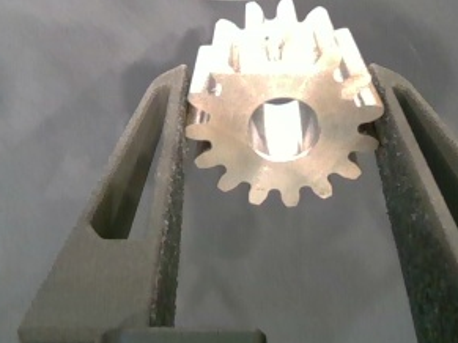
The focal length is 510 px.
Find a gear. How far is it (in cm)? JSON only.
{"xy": [282, 145], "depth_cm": 11.4}
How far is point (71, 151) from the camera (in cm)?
21.6
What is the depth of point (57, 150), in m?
0.216
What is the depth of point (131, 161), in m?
0.091
